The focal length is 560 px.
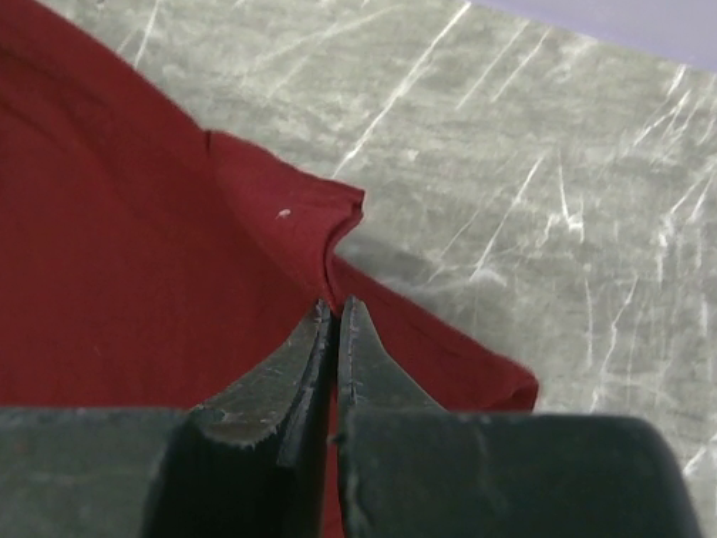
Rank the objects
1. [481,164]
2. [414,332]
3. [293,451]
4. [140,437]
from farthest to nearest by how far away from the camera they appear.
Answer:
[481,164] → [414,332] → [293,451] → [140,437]

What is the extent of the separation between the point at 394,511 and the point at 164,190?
0.396 metres

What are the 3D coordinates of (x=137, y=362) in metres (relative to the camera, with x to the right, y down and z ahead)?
(-0.147, 0.062, 0.372)

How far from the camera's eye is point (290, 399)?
3.32 inches

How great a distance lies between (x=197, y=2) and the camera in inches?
16.84

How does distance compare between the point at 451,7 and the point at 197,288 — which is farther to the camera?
the point at 451,7

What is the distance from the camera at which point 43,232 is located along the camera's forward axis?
0.391m

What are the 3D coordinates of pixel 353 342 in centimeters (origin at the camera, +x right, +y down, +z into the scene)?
(-0.1, 1.4, 11.2)

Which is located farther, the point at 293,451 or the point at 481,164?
the point at 481,164

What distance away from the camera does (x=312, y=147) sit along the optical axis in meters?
0.397

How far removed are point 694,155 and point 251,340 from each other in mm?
327

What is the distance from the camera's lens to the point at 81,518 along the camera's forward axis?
0.101ft

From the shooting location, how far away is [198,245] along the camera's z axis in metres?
0.386

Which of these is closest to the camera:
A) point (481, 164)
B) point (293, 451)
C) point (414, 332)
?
point (293, 451)

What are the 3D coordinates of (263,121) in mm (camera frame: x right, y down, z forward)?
(-69, -107, 403)

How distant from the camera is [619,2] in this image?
0.395m

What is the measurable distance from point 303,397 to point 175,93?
1.255 ft

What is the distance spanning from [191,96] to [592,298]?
31.8 cm

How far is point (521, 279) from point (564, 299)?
30 mm

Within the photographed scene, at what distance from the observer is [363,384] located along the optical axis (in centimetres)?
9.0

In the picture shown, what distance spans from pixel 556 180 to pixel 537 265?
6.2cm

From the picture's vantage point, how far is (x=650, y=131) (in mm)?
384

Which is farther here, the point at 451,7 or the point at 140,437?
the point at 451,7
